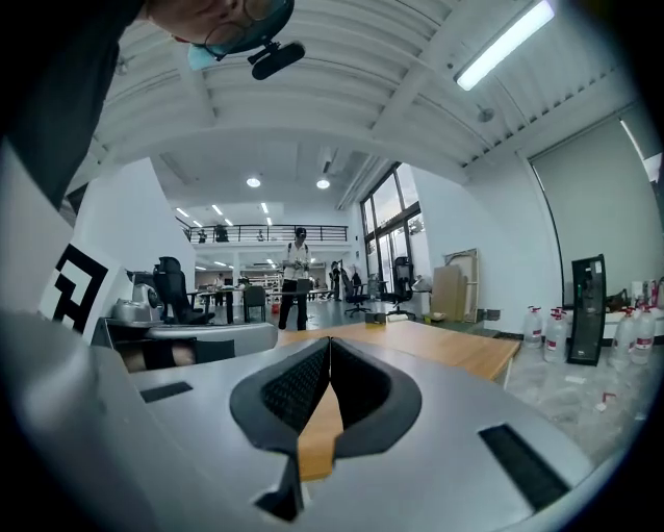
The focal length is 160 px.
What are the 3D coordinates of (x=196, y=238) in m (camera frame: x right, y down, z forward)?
(-6.301, -1.231, 5.888)

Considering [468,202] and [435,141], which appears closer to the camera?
[435,141]

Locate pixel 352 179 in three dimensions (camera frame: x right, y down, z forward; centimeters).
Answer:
(83.4, -355.0, 592.5)

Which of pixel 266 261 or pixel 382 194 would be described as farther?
pixel 266 261

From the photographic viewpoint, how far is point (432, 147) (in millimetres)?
1689

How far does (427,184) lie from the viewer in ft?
9.62

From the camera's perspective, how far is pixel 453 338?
0.68 meters

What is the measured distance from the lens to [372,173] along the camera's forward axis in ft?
16.31

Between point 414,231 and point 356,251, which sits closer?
point 414,231

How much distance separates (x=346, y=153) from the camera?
4637mm

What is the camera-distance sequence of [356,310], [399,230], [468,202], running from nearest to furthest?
[468,202] → [356,310] → [399,230]

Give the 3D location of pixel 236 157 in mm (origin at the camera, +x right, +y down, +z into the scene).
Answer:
(-3338, -3779, 4327)

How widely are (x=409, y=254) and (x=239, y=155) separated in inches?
249.92

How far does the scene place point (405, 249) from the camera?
4.24 meters

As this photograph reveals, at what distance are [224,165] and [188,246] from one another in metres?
3.21

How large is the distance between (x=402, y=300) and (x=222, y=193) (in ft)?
25.19

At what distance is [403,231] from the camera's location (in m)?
4.30

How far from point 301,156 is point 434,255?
16.944 feet

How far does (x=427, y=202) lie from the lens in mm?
3011

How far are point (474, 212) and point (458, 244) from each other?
0.62 m

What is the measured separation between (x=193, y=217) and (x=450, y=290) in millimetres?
9813

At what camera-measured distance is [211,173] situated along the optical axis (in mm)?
4701

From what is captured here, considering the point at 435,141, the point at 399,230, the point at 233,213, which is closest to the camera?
the point at 435,141
